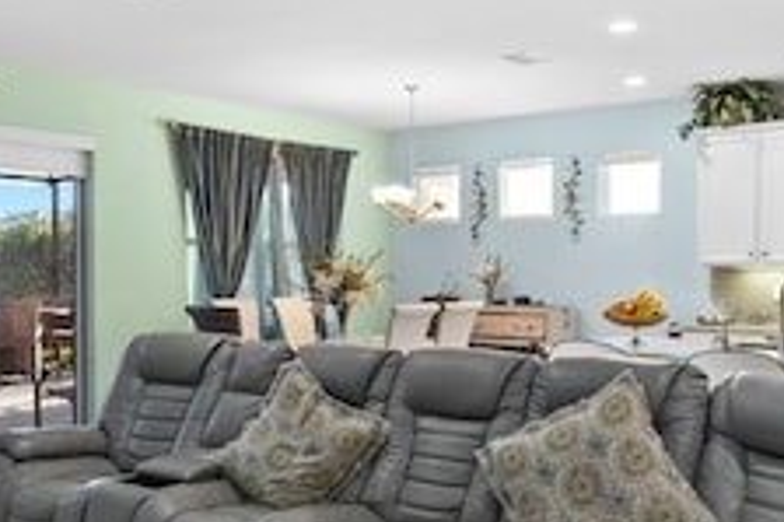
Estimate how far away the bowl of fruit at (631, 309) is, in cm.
484.2
